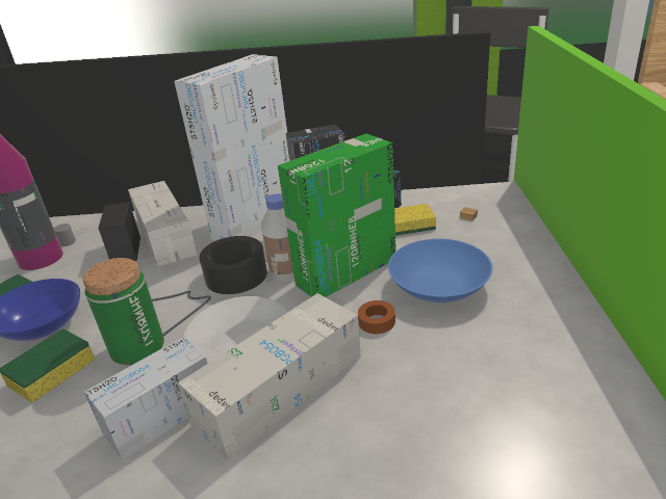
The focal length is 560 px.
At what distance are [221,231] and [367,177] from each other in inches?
12.94

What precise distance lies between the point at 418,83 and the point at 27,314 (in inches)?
39.42

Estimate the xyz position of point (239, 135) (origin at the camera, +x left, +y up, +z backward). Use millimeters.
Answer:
(159, 196, -975)

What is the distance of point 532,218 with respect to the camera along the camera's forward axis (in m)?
1.034

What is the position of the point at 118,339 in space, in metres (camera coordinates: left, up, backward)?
(0.283, -0.119, -0.760)

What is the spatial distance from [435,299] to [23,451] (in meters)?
0.550

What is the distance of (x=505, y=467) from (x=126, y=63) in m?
1.241

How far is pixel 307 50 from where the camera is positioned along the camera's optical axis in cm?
136.3

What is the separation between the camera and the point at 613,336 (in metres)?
0.748

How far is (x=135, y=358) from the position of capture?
2.558ft

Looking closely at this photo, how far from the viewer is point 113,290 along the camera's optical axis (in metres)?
0.724

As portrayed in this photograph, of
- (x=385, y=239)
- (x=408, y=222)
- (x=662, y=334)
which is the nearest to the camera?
(x=662, y=334)

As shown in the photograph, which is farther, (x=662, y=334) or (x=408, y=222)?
(x=408, y=222)

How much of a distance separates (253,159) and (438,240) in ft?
1.190

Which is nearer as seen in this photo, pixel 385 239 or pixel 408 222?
pixel 385 239

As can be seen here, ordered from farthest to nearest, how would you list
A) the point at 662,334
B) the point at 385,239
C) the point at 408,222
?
the point at 408,222
the point at 385,239
the point at 662,334

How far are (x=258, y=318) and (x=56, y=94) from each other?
0.938 metres

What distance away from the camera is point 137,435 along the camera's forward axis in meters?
0.656

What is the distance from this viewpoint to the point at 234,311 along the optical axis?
0.854m

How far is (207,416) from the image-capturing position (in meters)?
0.621

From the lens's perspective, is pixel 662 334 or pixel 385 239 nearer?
pixel 662 334

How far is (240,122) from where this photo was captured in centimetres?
96.9

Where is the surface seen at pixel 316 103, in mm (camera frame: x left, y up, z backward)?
(40, 372, -1432)
